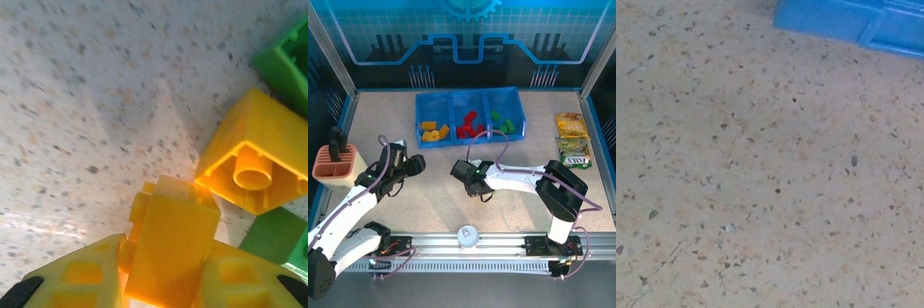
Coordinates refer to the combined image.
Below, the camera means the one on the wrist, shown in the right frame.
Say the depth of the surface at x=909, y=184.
~244 millimeters
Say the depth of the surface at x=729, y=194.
~225 millimeters
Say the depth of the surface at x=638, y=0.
~239 millimeters
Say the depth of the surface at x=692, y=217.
~220 millimeters
